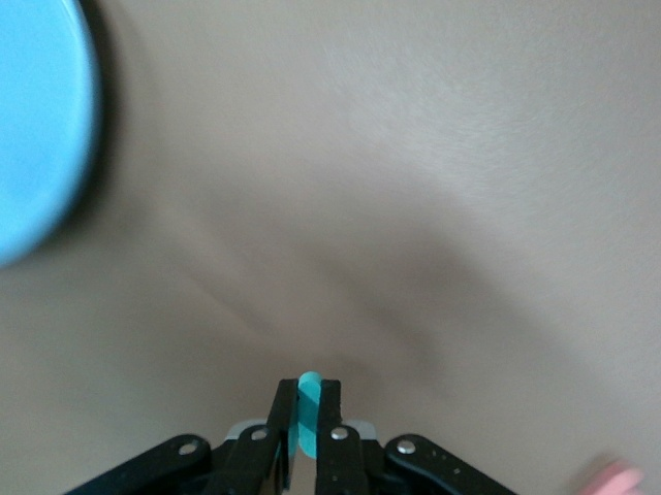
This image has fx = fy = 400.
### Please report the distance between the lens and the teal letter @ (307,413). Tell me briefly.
I'd say 6.0 inches.

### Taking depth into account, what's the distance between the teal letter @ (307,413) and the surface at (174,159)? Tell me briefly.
Somewhere around 5.7 inches.

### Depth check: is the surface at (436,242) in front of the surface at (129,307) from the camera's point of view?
Yes.

